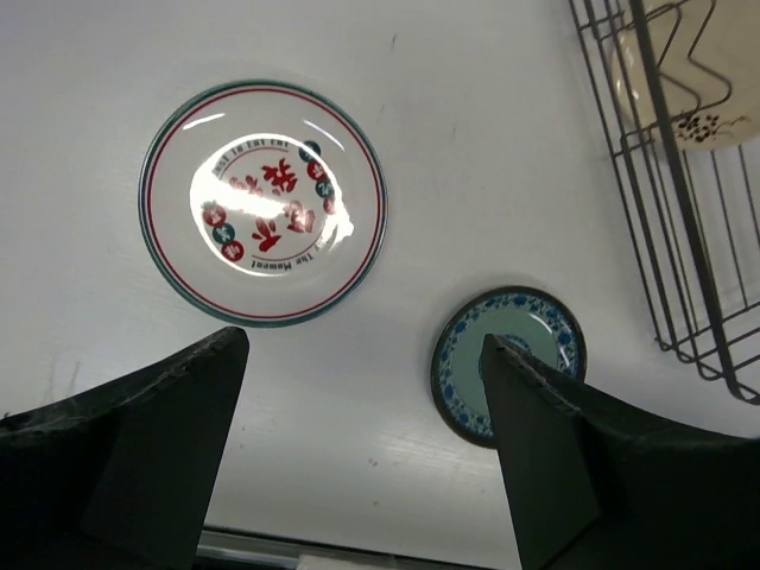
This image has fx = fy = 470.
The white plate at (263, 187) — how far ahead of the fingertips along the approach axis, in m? The white plate at (263, 187) is 0.20 meters ahead.
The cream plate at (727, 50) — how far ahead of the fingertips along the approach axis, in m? The cream plate at (727, 50) is 0.28 meters ahead.
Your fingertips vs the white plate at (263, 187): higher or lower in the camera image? The fingertips are lower in the camera image.
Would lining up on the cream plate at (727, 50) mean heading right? Yes.
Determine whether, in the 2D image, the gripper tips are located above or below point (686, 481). The gripper tips appear above point (686, 481) in the 2D image.
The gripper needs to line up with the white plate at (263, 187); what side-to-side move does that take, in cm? 8 centimeters left, roughly.
